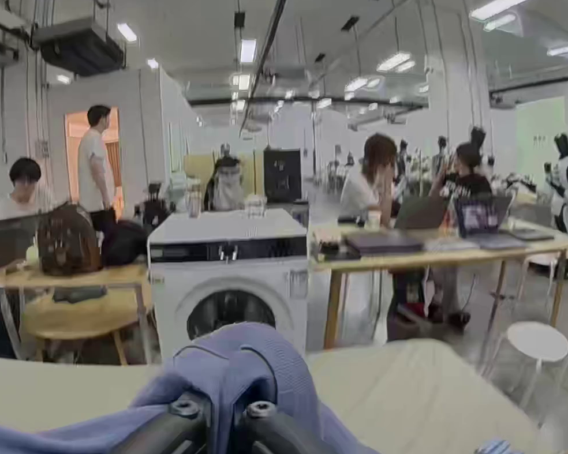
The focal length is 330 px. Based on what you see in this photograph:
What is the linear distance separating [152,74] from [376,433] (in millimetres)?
6353

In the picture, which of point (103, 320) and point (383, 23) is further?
point (383, 23)

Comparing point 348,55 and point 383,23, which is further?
point 348,55

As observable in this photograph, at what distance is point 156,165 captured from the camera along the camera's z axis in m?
5.639

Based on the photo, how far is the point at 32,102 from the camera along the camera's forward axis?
4417 millimetres

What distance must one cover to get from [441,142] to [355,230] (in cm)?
402.2

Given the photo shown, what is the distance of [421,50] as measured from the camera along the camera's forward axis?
19.287 feet

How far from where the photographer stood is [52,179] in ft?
16.414

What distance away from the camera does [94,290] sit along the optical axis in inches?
62.56

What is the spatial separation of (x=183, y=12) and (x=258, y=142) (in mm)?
3473

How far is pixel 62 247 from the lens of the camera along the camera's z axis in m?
1.003

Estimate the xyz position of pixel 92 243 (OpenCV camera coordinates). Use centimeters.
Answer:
(-71.3, 5.5, 108.2)

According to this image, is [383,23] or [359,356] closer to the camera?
[359,356]

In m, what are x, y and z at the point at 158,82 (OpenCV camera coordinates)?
(-2.219, -2.731, 5.426)

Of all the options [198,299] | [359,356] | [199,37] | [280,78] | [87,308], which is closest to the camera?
[359,356]

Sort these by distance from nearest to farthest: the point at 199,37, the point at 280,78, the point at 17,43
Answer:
the point at 17,43 < the point at 199,37 < the point at 280,78

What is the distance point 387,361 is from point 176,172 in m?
6.130

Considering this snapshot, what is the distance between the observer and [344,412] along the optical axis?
0.648m

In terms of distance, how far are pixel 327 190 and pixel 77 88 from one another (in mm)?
5763

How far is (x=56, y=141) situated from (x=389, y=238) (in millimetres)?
6075

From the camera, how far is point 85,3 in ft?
15.647

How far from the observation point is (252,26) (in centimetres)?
668.9

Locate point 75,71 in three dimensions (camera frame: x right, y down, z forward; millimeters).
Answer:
(-3569, -2897, 4654)
